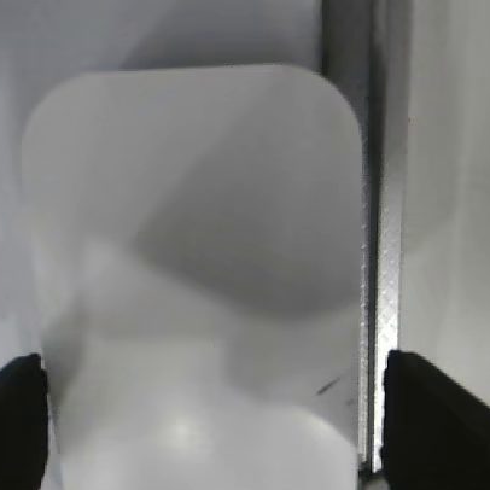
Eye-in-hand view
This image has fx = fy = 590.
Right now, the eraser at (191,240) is 1.3 in from the gripper tips.
